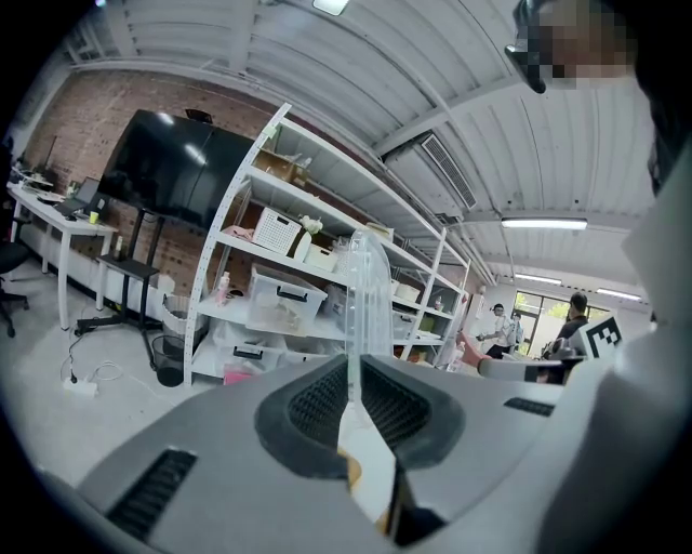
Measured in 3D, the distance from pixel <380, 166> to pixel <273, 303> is 6.7 feet.
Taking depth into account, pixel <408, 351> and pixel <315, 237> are 5.3 feet apart.
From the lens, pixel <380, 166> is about 6.0 feet away.
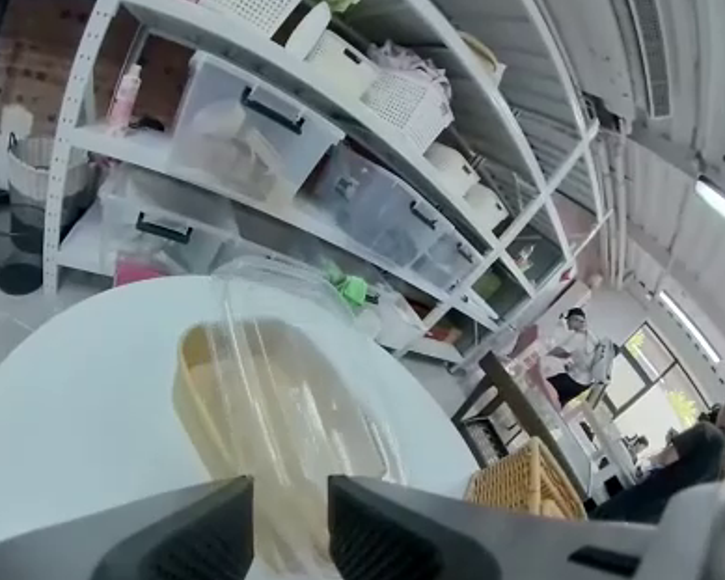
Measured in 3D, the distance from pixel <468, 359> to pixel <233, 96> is 8.8 feet.
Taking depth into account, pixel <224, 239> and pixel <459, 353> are 8.0 feet apart.
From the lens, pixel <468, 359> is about 8.7 feet away.
